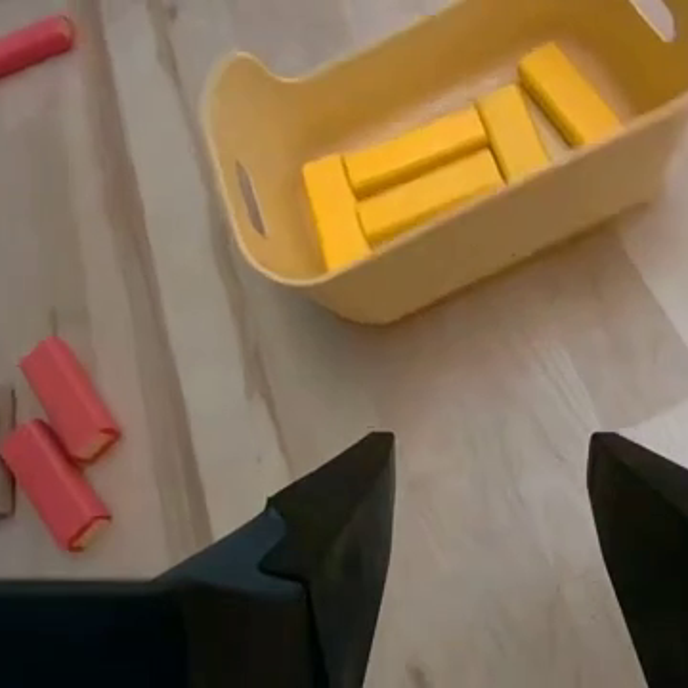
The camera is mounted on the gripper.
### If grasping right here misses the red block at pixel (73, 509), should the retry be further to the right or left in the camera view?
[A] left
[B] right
A

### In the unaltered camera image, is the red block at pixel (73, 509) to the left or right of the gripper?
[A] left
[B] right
A

